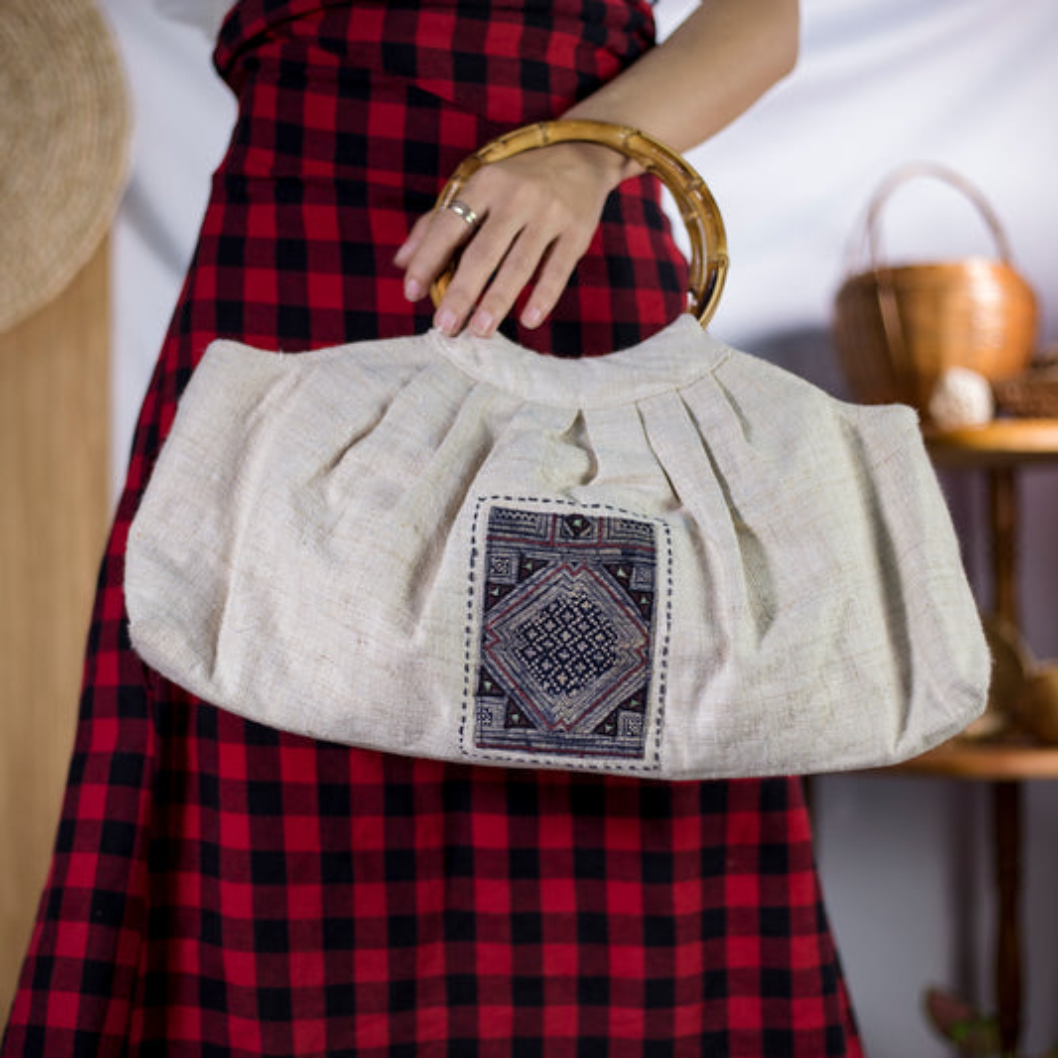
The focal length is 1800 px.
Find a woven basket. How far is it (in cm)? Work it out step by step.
Location: (931, 312)
Edge pixels: (846, 374), (1009, 257)
Size in pixels = √((1009 - 846)² + (374 - 257)²) = 201 px
Physical size ≈ 20.4 cm
Distance = focal length × physical size / size in pixels = 1800 × 20.4 / 201 = 182.7 cm
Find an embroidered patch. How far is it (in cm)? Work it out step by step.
Location: (566, 634)
Edge pixels: (562, 753), (570, 513)
Size in pixels = √((570 - 562)² + (753 - 513)²) = 240 px
Physical size ≈ 12.3 cm
Distance = focal length × physical size / size in pixels = 1800 × 12.3 / 240 = 92.2 cm
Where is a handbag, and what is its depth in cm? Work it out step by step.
Location: (560, 550)
Edge pixels: (137, 515), (965, 586)
Size in pixels = √((965 - 137)² + (586 - 515)²) = 831 px
Physical size ≈ 43.0 cm
Distance = focal length × physical size / size in pixels = 1800 × 43.0 / 831 = 93.1 cm
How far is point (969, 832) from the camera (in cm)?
209.7
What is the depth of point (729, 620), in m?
0.923
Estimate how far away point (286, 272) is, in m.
1.081
